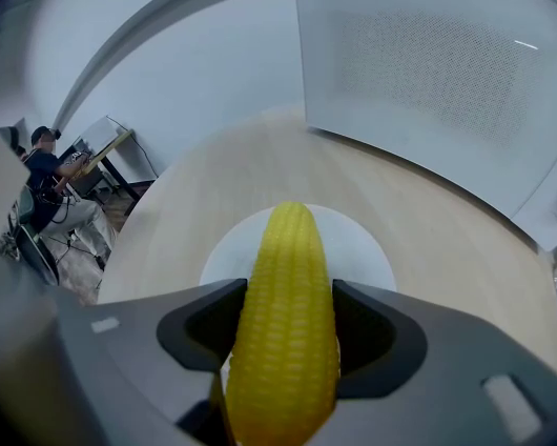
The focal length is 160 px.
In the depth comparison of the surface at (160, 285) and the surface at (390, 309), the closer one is the surface at (390, 309).
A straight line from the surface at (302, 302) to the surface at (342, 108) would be 249 mm long.
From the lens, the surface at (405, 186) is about 157 mm away.
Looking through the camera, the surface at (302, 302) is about 79 mm away.
